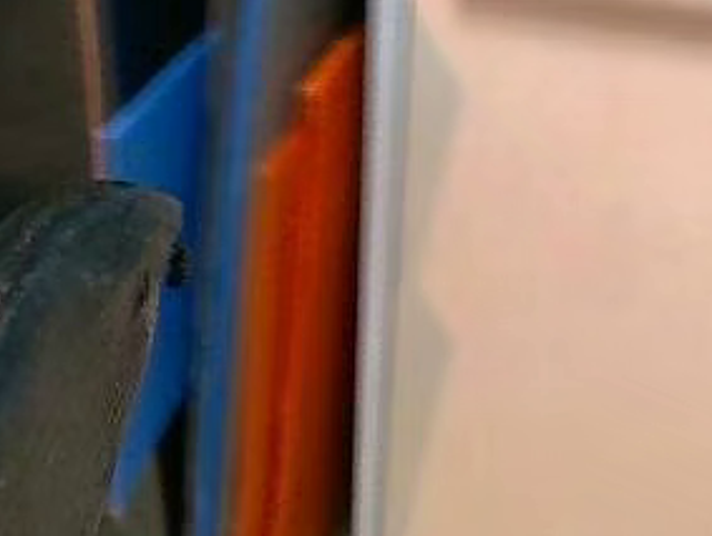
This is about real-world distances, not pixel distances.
The spot at 582,273 and the spot at 91,502 sit about 22.1 in from each other.
The spot at 602,293 and the spot at 129,290 sit about 22.4 in from each other.
The spot at 481,215 and the spot at 494,313 sit about 3.0 in from each other.
